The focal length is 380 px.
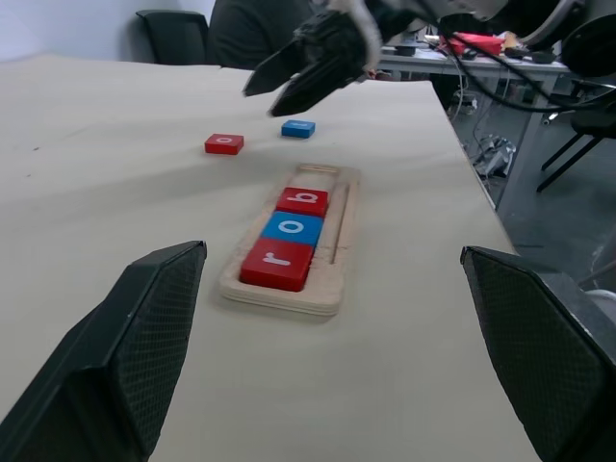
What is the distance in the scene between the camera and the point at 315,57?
28.8 cm

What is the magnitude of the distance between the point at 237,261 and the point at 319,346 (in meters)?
0.06

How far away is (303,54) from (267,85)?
0.05 meters

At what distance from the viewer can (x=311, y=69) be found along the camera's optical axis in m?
0.29

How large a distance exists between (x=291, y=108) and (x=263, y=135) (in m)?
0.10

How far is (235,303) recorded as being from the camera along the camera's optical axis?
0.572ft

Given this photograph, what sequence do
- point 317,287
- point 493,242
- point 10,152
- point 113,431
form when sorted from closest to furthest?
1. point 113,431
2. point 317,287
3. point 493,242
4. point 10,152

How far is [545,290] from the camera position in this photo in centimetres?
6.9

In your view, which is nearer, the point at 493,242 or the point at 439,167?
the point at 493,242

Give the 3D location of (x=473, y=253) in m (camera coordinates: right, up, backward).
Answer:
(0.044, -0.005, -0.098)

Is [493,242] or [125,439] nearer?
[125,439]

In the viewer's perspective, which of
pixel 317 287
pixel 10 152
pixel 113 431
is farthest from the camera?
pixel 10 152

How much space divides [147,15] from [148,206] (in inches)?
39.47

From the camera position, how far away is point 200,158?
331 mm

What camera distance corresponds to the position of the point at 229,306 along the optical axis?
0.18m

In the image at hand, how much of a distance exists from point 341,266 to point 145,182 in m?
0.18

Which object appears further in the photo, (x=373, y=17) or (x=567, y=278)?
(x=373, y=17)

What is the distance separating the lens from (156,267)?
0.244 ft

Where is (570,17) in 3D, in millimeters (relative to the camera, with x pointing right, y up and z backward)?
(195, 160, -274)

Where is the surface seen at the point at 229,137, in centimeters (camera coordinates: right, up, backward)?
(-7.3, 9.1, -35.4)

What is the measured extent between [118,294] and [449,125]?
45.8 cm

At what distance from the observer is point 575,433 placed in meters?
0.06

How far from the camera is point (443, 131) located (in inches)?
17.05
